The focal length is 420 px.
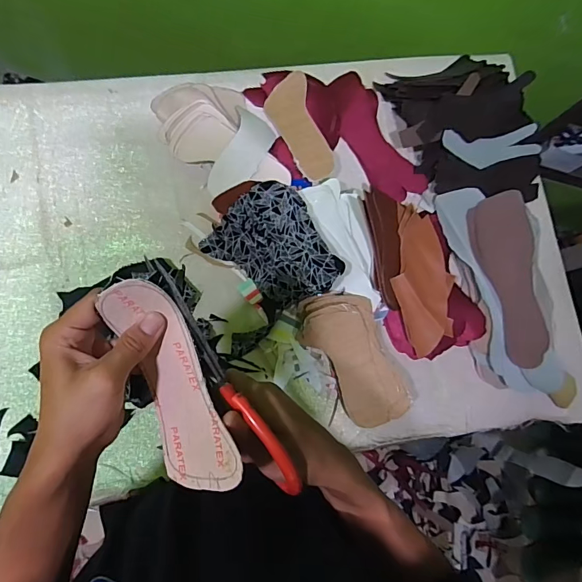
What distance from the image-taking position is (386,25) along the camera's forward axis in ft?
2.975

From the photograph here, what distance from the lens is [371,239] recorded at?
0.608 metres

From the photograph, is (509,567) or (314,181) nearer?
(314,181)

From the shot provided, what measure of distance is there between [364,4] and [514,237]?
0.591 metres

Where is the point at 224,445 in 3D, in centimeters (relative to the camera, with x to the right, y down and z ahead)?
(-4.5, 10.4, 27.3)

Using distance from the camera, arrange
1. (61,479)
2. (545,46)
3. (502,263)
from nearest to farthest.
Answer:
(61,479), (502,263), (545,46)

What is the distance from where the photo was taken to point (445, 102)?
0.643m

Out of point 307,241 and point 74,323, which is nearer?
point 74,323

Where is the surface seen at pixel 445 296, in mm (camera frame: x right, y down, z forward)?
(217, 10, 616)

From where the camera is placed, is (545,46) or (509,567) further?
(509,567)

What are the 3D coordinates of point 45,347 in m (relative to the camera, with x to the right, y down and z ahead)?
(-0.167, 0.039, 0.268)

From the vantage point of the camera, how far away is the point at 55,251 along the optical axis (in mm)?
561

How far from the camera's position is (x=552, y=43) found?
0.953 meters

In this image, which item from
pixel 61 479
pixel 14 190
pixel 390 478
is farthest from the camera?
pixel 390 478

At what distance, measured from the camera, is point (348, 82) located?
2.291 ft

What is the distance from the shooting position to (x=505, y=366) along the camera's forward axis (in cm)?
62.9

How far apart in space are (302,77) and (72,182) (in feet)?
1.218

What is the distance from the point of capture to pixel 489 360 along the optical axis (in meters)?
0.634

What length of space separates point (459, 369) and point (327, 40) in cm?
75.7

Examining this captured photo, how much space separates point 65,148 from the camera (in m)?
0.587

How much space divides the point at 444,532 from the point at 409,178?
1093mm

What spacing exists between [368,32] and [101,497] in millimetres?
997

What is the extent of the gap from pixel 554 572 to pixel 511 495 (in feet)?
0.862
